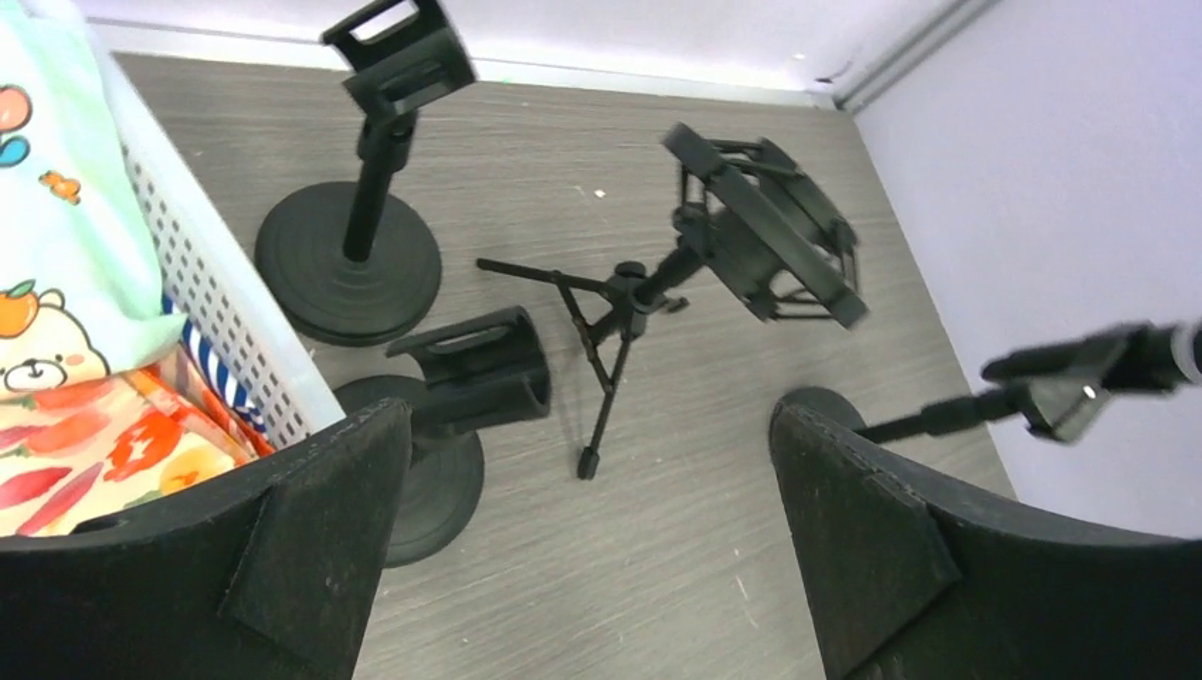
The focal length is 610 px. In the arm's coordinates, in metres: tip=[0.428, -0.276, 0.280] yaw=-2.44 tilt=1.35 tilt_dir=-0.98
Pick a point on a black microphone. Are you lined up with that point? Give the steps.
Black microphone: pixel (1158, 364)
Going straight down, the gripper lands at: (394, 544)
Offset right in the image ≈ 0.327 m
Offset up in the image ≈ 0.077 m
Image right, in the arm's axes = (cos(yaw), sin(yaw)) = (cos(-2.44), sin(-2.44)) = (-0.764, -0.645)
Image up, in the arm's axes = (-sin(yaw), cos(yaw)) = (0.645, -0.764)
Move = offset right × image right + offset up × image up = 0.327 × (-0.764, -0.645) + 0.077 × (0.645, -0.764) = (-0.200, -0.270) m
Goal = tip + move = (0.428, -0.276) + (-0.200, -0.270) = (0.228, -0.546) m
Distance to move = √((-0.200)² + (-0.270)²) = 0.336 m
Lined up (within 0.02 m)? 0.336 ≥ 0.02, so no
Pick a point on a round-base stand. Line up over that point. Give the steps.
Round-base stand: pixel (352, 303)
Going straight down, the gripper lands at: (394, 544)
Offset right in the image ≈ -0.049 m
Offset up in the image ≈ 0.134 m
Image right, in the arm's axes = (cos(yaw), sin(yaw)) = (cos(-2.44), sin(-2.44)) = (-0.764, -0.645)
Image up, in the arm's axes = (-sin(yaw), cos(yaw)) = (0.645, -0.764)
Move = offset right × image right + offset up × image up = -0.049 × (-0.764, -0.645) + 0.134 × (0.645, -0.764) = (0.124, -0.071) m
Goal = tip + move = (0.428, -0.276) + (0.124, -0.071) = (0.552, -0.347) m
Distance to move = √(0.124² + (-0.071)²) = 0.143 m
Lined up to begin with (within 0.02 m)? 0.143 ≥ 0.02, so no
